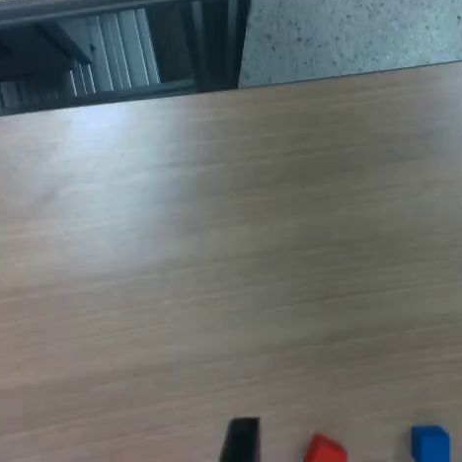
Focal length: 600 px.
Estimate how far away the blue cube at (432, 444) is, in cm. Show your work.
Physical size ≈ 3.2 cm
Edges: (412, 444), (449, 444)
Apparent size = 449 − 412 = 37 px
Depth = focal length × physical size / apparent size = 600 × 3.2 / 37 = 51.9 cm
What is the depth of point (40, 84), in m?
1.005
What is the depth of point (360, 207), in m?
0.511
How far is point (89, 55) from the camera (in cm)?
96.1
